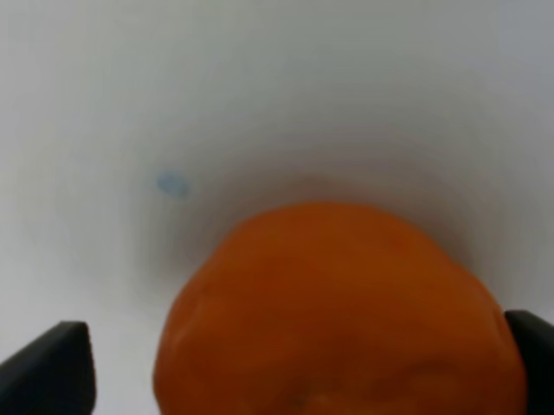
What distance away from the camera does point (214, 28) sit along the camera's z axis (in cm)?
11.5

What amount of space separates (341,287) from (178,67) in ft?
0.20

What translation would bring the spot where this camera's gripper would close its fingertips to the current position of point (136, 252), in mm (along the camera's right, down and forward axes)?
(-40, -20, 14)

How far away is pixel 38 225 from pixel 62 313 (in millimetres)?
25

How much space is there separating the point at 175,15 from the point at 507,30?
71 mm

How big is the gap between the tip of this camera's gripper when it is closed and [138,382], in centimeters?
5.3

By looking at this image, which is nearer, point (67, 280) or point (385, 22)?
point (385, 22)

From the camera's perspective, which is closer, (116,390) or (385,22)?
(385,22)

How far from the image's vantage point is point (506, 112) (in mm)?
117

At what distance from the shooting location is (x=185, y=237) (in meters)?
0.13

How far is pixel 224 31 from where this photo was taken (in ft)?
0.38

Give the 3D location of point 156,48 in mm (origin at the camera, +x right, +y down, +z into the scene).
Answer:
(-27, -36, 117)

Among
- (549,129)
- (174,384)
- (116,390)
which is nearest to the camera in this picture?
(174,384)

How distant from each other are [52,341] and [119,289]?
33 mm

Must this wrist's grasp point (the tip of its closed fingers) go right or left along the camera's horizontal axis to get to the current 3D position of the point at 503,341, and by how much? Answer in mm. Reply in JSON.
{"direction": "right", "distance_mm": 36}

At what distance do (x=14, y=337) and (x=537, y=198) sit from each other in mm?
139

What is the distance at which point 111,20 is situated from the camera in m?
0.12

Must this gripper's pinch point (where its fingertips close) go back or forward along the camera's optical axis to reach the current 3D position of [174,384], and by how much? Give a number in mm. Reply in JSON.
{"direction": "back", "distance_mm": 23}

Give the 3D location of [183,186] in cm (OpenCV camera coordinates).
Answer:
(-2.2, -0.6, 12.7)

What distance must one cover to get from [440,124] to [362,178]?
21mm

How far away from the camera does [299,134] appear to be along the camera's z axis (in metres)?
0.12

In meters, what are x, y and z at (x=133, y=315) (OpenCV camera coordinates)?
(-0.038, 0.028, 0.139)

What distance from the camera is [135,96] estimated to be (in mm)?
121

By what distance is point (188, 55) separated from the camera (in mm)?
117

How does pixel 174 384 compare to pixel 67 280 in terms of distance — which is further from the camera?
pixel 67 280

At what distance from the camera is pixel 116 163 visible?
0.415 feet

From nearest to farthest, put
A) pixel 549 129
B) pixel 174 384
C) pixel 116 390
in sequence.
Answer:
pixel 174 384 < pixel 549 129 < pixel 116 390
